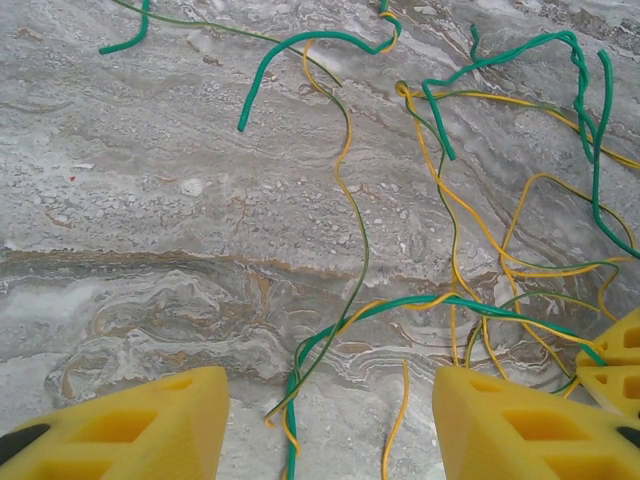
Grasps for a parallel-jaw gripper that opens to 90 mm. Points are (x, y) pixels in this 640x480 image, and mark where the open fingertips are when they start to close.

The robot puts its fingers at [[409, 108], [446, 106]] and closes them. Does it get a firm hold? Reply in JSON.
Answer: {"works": true}

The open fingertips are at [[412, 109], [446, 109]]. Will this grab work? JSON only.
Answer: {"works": true}

